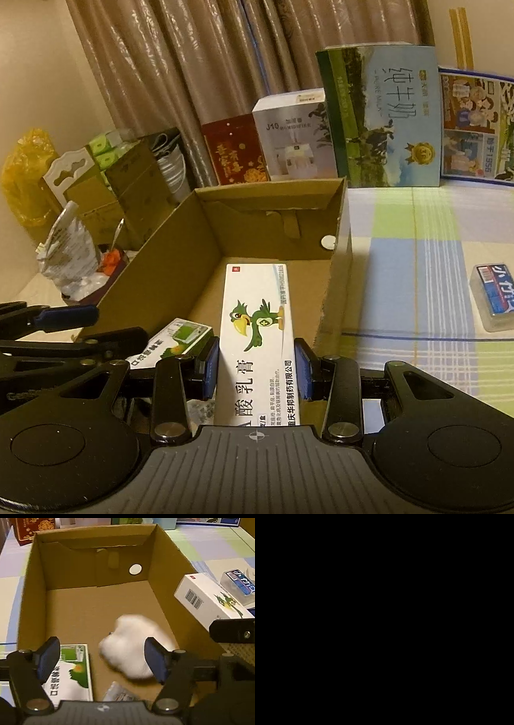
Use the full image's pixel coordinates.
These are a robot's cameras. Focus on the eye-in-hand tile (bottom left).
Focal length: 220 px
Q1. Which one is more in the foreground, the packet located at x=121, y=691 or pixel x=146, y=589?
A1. the packet located at x=121, y=691

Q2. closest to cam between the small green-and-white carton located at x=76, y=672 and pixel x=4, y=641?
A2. the small green-and-white carton located at x=76, y=672

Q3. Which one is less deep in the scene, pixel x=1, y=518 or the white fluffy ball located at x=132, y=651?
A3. the white fluffy ball located at x=132, y=651

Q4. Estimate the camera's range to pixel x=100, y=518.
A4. 522 millimetres

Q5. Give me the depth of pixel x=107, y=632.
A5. 361 millimetres

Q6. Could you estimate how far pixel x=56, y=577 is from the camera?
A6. 388 millimetres

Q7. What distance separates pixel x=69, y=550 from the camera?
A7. 351 millimetres

